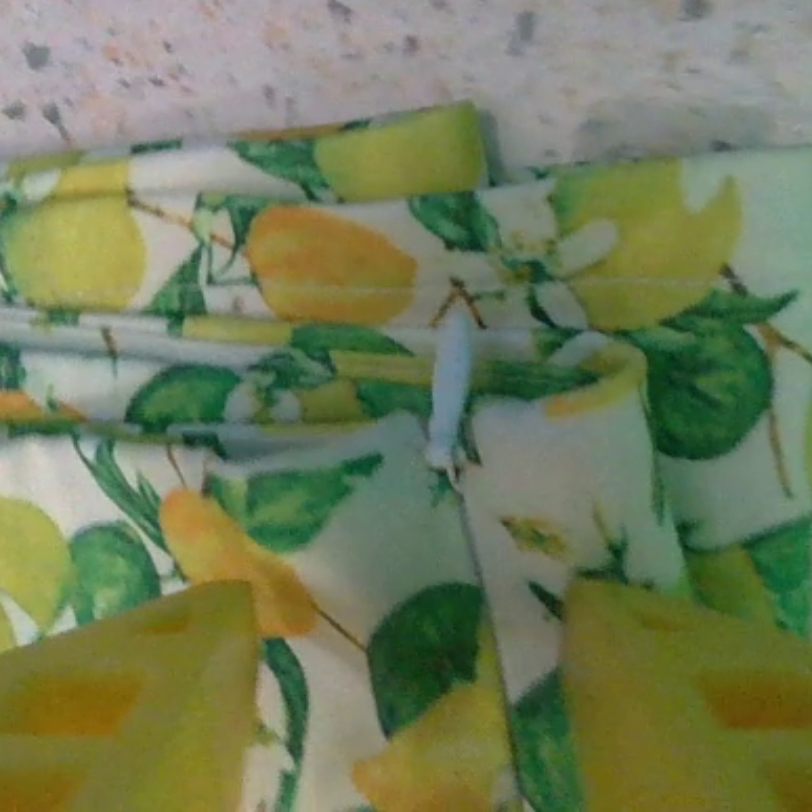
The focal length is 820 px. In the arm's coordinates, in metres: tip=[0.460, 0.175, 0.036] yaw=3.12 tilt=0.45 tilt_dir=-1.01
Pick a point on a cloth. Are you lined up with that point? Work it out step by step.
Cloth: pixel (43, 393)
Spot straight below the gripper: (409, 621)
Error right in the image ≈ -0.055 m
Error up in the image ≈ 0.022 m
Image right, in the arm's axes = (cos(yaw), sin(yaw)) = (cos(3.12), sin(3.12)) = (-1.000, 0.022)
Image up, in the arm's axes = (-sin(yaw), cos(yaw)) = (-0.022, -1.000)
Move = error right × image right + error up × image up = -0.055 × (-1.000, 0.022) + 0.022 × (-0.022, -1.000) = (0.055, -0.023) m
Target = tip + move = (0.460, 0.175) + (0.055, -0.023) = (0.515, 0.152) m
Distance to move = √(0.055² + (-0.023)²) = 0.060 m
Lined up (within 0.02 m)? 0.060 ≥ 0.02, so no
